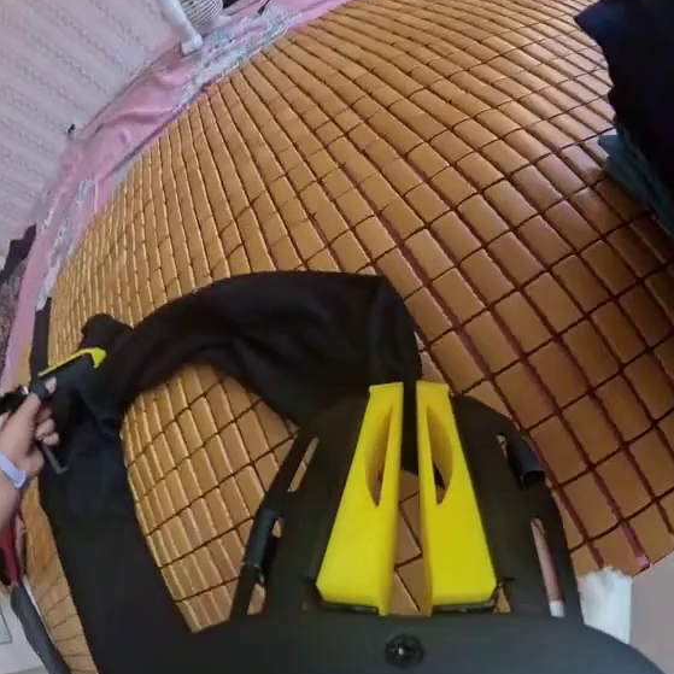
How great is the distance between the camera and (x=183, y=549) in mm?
299

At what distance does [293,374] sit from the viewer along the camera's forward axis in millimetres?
255

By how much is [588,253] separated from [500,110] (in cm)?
15.4

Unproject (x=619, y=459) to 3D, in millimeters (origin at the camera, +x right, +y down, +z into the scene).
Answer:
(154, 65, 135)

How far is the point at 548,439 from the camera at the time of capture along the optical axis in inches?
6.23

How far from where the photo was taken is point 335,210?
27.5 cm

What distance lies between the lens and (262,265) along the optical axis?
30.0 centimetres

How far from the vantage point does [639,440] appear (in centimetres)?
13.1

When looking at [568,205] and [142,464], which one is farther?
[142,464]

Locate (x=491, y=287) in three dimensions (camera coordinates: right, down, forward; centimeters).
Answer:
(9.5, -3.3, 19.7)

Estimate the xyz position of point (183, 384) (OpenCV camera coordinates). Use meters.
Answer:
(-0.163, 0.045, 0.343)

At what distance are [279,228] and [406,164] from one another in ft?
0.40

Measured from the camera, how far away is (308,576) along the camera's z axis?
0.06m

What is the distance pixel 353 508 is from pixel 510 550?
3.6 cm

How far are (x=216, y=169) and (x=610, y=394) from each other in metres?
0.47

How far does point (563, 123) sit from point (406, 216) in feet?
0.50

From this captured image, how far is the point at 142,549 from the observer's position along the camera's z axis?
1.068 feet

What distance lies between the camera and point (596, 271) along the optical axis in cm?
16.7

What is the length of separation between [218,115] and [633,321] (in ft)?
1.89

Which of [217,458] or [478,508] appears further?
[217,458]

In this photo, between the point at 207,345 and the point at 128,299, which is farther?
the point at 128,299

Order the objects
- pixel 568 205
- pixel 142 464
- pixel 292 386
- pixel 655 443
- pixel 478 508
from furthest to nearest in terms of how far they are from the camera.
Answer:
pixel 142 464 > pixel 292 386 > pixel 568 205 > pixel 655 443 > pixel 478 508

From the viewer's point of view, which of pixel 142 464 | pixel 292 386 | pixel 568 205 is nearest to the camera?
pixel 568 205
